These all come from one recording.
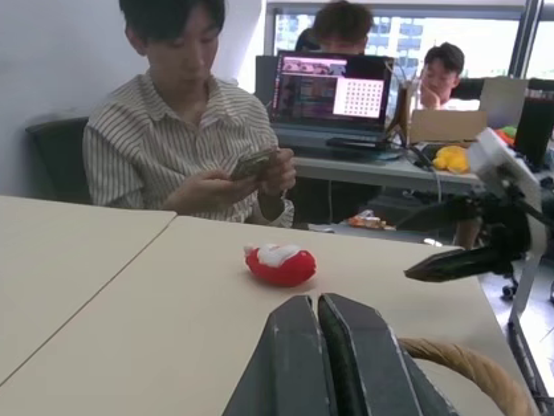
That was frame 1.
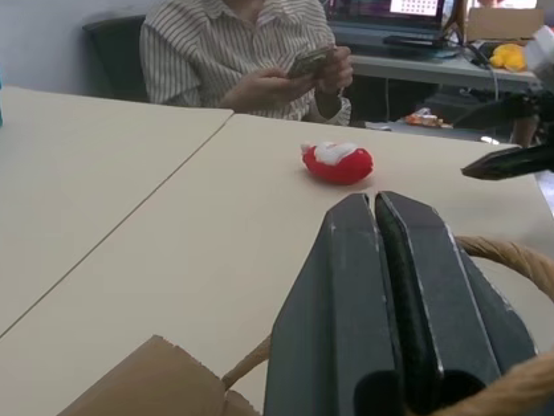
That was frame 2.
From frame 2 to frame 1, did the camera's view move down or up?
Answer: up
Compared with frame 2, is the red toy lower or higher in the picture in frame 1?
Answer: lower
